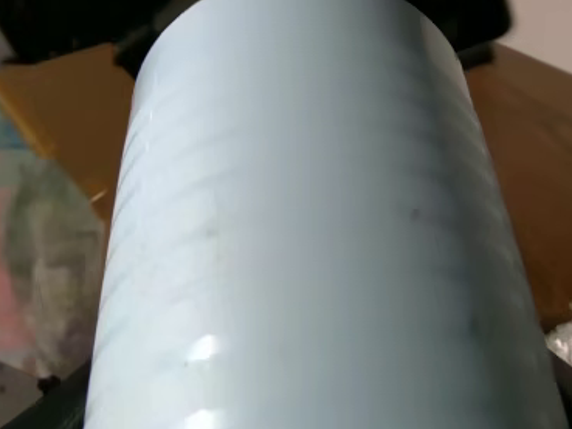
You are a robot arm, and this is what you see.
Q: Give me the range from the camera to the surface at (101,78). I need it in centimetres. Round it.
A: Approximately 83 cm.
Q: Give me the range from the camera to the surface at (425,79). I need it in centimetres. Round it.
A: Approximately 8 cm.
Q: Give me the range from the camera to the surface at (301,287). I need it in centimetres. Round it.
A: Approximately 6 cm.
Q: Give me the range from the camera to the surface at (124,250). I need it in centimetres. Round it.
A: Approximately 8 cm.
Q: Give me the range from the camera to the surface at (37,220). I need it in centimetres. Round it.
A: Approximately 94 cm.
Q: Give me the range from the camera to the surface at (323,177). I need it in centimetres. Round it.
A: Approximately 7 cm.
